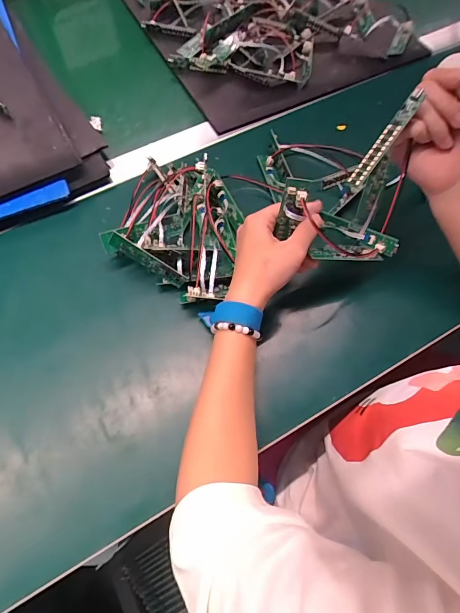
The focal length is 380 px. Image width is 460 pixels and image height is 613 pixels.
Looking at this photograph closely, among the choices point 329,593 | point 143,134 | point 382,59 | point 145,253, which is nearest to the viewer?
point 329,593

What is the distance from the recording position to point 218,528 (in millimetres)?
247

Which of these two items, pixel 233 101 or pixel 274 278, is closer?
pixel 274 278

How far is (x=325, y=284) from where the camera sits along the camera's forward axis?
0.41 m

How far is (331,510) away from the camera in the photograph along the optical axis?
16.39 inches

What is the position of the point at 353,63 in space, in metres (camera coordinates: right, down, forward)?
(0.185, -0.364, 0.566)

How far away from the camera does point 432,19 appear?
61.2cm

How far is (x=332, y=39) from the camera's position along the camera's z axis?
1.963ft

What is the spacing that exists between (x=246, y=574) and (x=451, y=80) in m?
0.37

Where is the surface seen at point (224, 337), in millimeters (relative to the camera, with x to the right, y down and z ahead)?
(-5, 26, 312)

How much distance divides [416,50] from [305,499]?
2.251ft

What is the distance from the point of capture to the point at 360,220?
0.46 metres

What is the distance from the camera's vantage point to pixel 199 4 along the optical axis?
0.59 metres

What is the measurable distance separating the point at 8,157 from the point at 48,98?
10.0 cm

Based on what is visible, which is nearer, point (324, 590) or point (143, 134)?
point (324, 590)

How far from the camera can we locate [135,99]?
20.79 inches

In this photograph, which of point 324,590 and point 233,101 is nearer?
point 324,590

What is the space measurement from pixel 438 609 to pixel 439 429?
0.490ft

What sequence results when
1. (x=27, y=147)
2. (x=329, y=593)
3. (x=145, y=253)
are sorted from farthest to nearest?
1. (x=27, y=147)
2. (x=145, y=253)
3. (x=329, y=593)

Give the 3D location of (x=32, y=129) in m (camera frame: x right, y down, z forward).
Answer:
(-0.231, -0.208, 0.443)

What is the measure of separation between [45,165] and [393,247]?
38.8 cm

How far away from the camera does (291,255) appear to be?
0.32 metres

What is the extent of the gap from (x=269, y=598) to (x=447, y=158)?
0.35 meters
